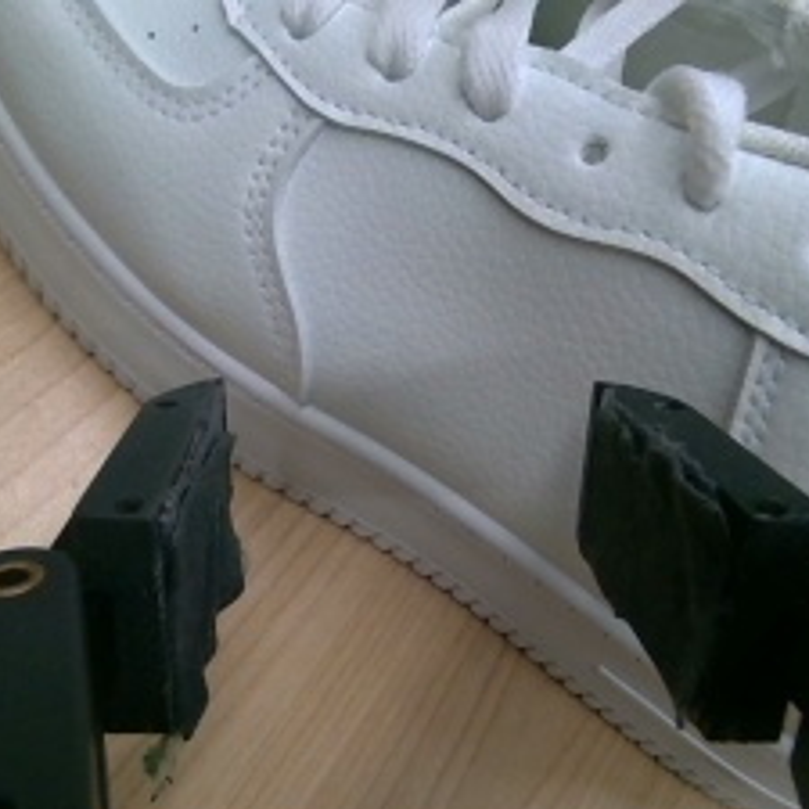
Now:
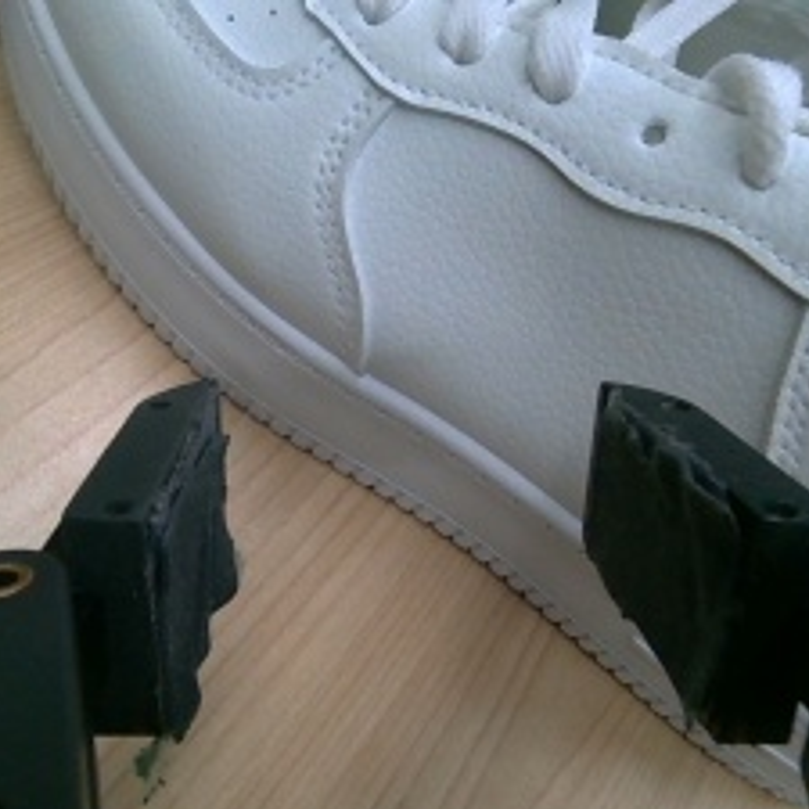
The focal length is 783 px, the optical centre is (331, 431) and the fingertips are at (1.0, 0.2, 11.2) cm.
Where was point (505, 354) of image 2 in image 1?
[449, 383]
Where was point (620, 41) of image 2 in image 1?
[557, 52]
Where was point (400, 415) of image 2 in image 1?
[346, 445]
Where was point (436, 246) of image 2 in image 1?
[373, 272]
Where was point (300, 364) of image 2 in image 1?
[240, 395]
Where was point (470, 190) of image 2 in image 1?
[406, 213]
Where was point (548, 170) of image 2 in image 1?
[485, 192]
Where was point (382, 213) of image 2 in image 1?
[316, 239]
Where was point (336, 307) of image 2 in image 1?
[272, 337]
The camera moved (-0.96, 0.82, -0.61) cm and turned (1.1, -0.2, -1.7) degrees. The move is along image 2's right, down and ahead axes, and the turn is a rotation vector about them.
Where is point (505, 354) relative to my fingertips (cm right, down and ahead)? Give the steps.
Same point in image 1: (449, 383)
Lens distortion: small
With the camera's turn undone = (449, 383) rotated by (-1.1, 0.2, 1.7) degrees = (453, 402)
Disparity in x = 453 − 505 = -52 px
Pixels from centre = 453 − 331 = 122 px
Depth = (focal length × move right − pixels from centre × move ahead) ÷ disparity = (783 × (-0.96) − 122 × (-0.61)) ÷ (-52) = (-751.68 − (-74.42)) ÷ (-52) = -677.26 ÷ (-52) = 13.0 cm
Right of the camera = (x − centre x) × depth ÷ focal length = (505 − 331) × 13.0 ÷ 783 = 2.9 cm
Down from the camera = (y − centre y) × depth ÷ focal length = (354 − 431) × 13.0 ÷ 783 = -1.3 cm
From the fingertips = (right, down, depth) − fingertips = (2.9, -1.3, 13.0) − (1.0, 0.2, 11.2) = (1.9, -1.5, 1.8) cm
Between the fingers? no
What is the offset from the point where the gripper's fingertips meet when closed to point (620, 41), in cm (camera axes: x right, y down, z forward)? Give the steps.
Same point in image 1: (557, 52)
Lens distortion: small
With the camera's turn undone = (557, 52) rotated by (-1.1, 0.2, 1.7) degrees = (569, 77)
Disparity in x = 569 − 620 = -51 px
Pixels from centre = 569 − 331 = 238 px
Depth = (focal length × move right − pixels from centre × move ahead) ÷ disparity = (783 × (-0.96) − 238 × (-0.61)) ÷ (-51) = (-751.68 − (-145.18)) ÷ (-51) = -606.5 ÷ (-51) = 11.9 cm
Right of the camera = (x − centre x) × depth ÷ focal length = (620 − 331) × 11.9 ÷ 783 = 4.4 cm
Down from the camera = (y − centre y) × depth ÷ focal length = (41 − 431) × 11.9 ÷ 783 = -5.9 cm
From the fingertips = (right, down, depth) − fingertips = (4.4, -5.9, 11.9) − (1.0, 0.2, 11.2) = (3.4, -6.1, 0.7) cm
Between the fingers? no
